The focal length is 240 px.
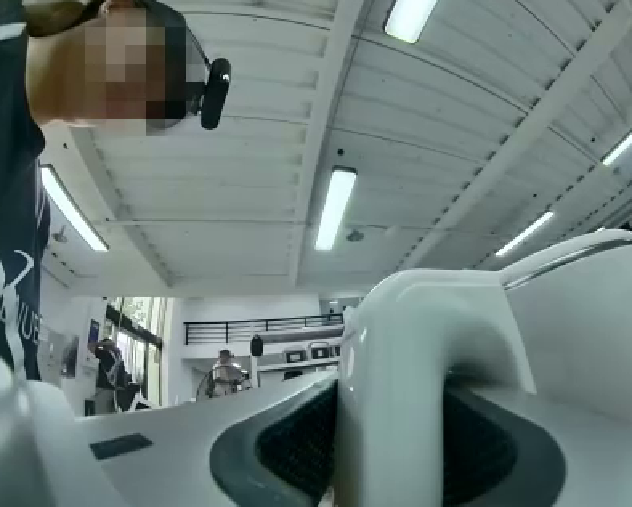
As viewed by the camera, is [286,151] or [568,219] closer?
[286,151]

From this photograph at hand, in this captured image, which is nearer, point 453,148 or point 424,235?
point 453,148

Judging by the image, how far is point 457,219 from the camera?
2.872 metres

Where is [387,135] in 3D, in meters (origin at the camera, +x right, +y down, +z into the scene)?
(0.599, -1.075, 1.988)

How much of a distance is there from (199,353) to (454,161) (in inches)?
327.49

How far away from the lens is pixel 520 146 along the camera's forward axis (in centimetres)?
178.2

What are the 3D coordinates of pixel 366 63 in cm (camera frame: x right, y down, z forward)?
(28.3, -136.4, 145.1)

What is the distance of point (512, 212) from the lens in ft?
9.688

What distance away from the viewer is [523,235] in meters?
2.814

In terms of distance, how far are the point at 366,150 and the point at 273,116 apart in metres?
0.875

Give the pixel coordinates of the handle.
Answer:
(406, 320)

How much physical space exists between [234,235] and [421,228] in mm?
2575

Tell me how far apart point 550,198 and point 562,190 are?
0.749ft

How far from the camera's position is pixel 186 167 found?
86.99 inches

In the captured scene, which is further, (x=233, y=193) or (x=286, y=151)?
(x=233, y=193)

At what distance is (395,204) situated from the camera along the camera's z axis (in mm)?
2821

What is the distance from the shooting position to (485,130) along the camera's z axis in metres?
1.834

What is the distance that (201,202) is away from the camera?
263.4cm
